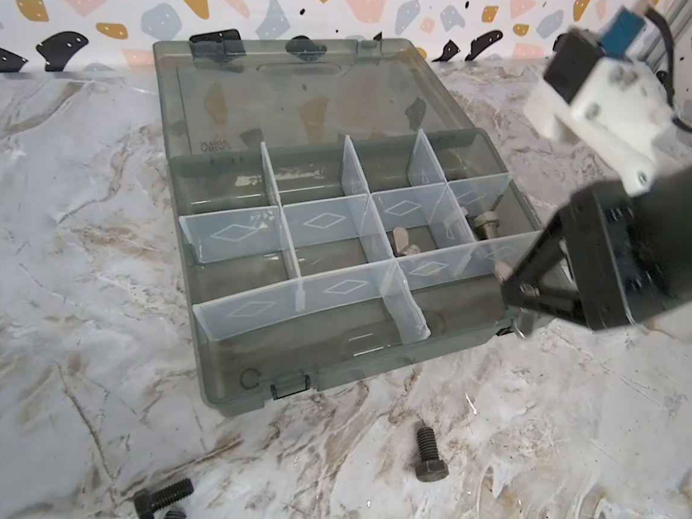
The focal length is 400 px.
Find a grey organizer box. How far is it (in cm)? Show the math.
Location: (324, 144)
Edge pixels: (176, 231), (512, 181)
Span in the image = √((512 - 176)² + (231 - 181)²) = 340 px
True span ≈ 29.2 cm
Depth = focal length · true span / span in the image = 400 · 29.2 / 340 = 34.4 cm
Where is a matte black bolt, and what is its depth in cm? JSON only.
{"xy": [432, 469], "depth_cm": 28.1}
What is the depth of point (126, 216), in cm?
34.4
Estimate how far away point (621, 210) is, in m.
0.19
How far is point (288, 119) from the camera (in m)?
0.43
